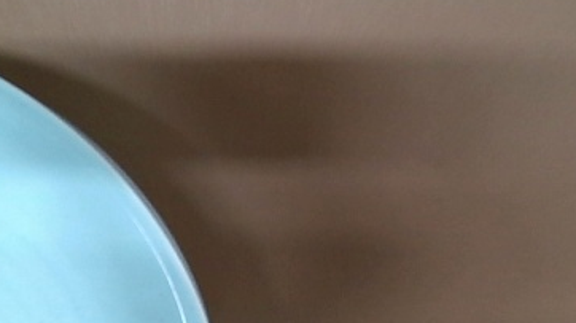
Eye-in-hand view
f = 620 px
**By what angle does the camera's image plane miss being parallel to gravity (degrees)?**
77

